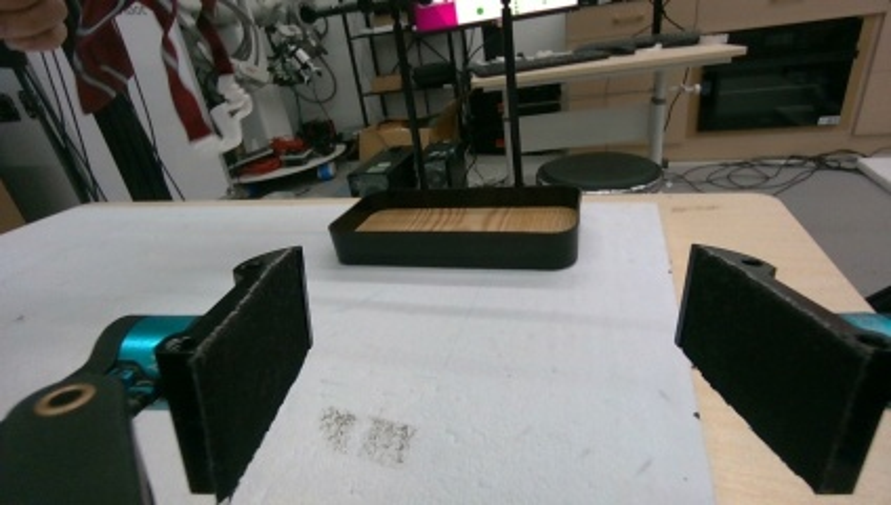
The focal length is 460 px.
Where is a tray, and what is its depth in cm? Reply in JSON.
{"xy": [419, 236], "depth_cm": 34.0}
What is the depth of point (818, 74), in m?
2.054
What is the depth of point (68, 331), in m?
0.339
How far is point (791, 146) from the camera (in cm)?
217.0
